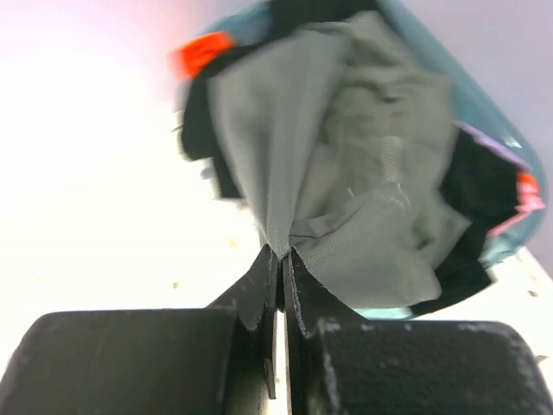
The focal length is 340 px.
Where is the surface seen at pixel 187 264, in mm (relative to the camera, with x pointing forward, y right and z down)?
(392, -111, 60)

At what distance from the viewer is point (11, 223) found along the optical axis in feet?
1.344

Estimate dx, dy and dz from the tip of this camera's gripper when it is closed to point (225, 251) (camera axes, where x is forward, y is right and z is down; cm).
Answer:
(24.6, -6.6, 2.7)

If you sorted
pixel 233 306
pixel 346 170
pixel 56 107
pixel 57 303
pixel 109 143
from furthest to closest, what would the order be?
pixel 109 143
pixel 57 303
pixel 56 107
pixel 346 170
pixel 233 306

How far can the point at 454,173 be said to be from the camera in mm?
308

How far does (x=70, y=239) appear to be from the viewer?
15.85 inches

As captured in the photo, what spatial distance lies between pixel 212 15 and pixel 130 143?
0.624ft

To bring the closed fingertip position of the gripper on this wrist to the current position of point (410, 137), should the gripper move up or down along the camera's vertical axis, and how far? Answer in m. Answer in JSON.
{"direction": "up", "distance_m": 0.086}

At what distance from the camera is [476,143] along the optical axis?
12.66 inches

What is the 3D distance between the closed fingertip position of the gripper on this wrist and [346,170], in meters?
0.169

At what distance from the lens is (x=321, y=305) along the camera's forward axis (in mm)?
82

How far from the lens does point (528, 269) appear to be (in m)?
0.383

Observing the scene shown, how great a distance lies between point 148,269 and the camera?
39.1 cm

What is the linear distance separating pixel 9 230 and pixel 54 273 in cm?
8.4

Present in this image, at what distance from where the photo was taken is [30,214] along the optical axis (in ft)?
1.353

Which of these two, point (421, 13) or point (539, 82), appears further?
point (421, 13)

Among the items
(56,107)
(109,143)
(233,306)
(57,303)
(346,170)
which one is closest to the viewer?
(233,306)

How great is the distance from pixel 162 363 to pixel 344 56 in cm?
33.0

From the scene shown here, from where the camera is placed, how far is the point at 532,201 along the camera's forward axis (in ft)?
0.999

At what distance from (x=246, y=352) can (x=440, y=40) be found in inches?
17.11

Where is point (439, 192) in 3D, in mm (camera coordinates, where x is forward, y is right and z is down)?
(304, 140, -18)

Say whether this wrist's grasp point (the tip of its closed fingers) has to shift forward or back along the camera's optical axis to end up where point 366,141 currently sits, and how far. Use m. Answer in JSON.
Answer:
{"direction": "forward", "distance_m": 0.155}

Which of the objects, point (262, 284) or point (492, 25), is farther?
point (492, 25)

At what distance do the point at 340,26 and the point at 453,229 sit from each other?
21.4 cm

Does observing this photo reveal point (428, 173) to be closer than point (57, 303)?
Yes

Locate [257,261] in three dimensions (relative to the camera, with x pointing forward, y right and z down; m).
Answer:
(0.121, -0.009, 0.017)

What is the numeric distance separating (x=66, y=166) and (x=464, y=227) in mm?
449
